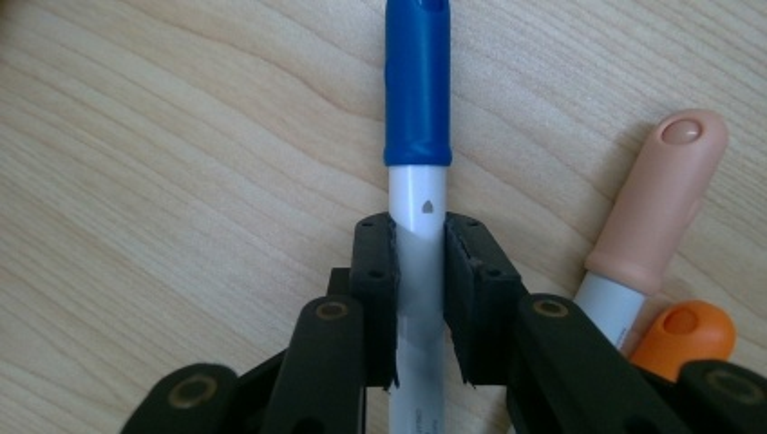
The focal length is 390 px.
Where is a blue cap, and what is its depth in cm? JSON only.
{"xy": [418, 82], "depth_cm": 7.7}
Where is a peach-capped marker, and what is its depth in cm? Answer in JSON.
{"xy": [664, 194], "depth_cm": 9.3}
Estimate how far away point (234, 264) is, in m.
0.111
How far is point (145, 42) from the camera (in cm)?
10.8
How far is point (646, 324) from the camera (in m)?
0.111
